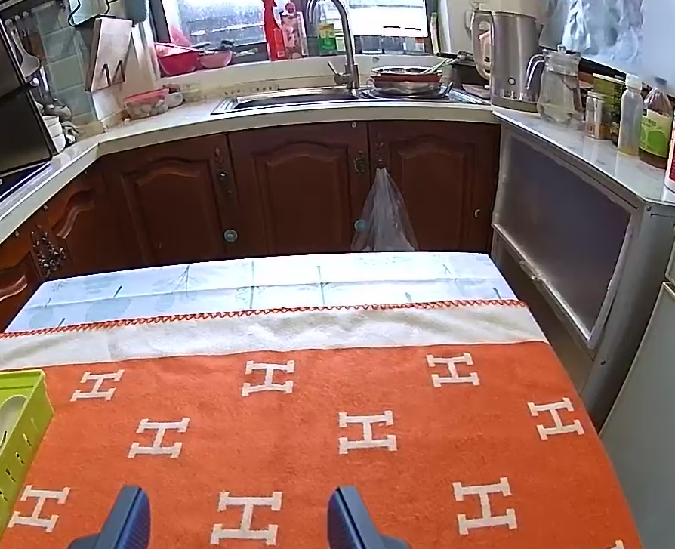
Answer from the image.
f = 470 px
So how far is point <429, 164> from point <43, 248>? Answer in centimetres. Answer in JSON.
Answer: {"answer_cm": 98.4}
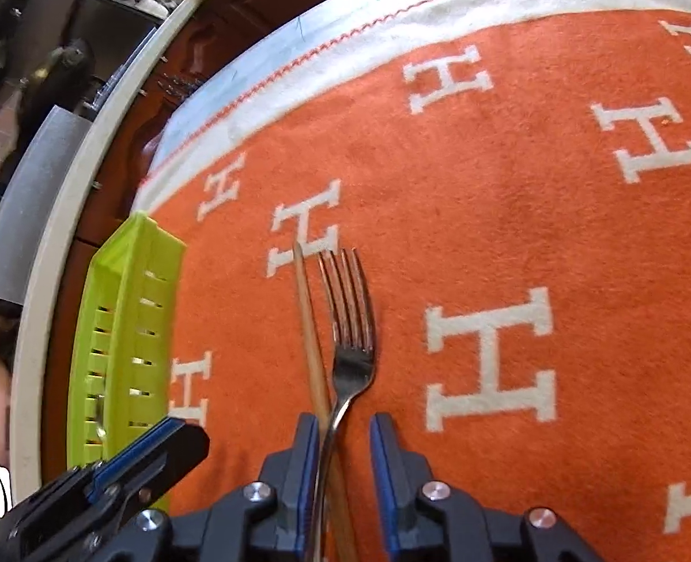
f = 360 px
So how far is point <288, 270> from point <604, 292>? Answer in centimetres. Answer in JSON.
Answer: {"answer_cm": 14.2}
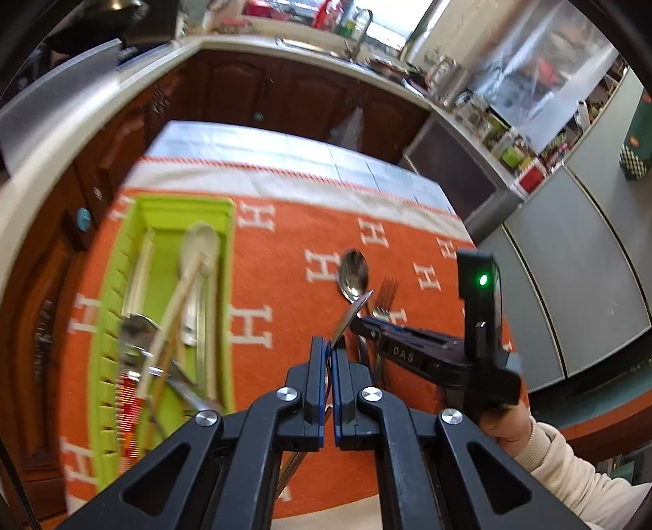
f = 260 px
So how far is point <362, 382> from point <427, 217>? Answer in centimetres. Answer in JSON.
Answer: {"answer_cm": 47.0}
